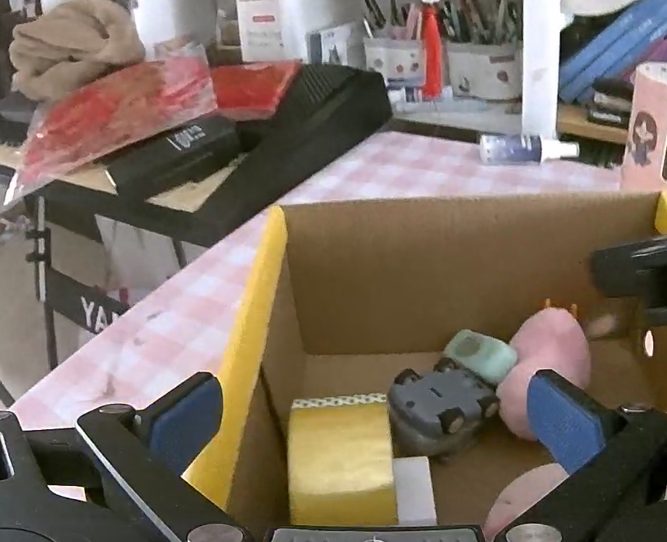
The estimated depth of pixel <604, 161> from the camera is 59.8 centimetres.
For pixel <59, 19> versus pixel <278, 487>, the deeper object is pixel <59, 19>.
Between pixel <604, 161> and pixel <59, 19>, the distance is 103.7 centimetres.
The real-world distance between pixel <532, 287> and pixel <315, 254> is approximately 13.6 centimetres.
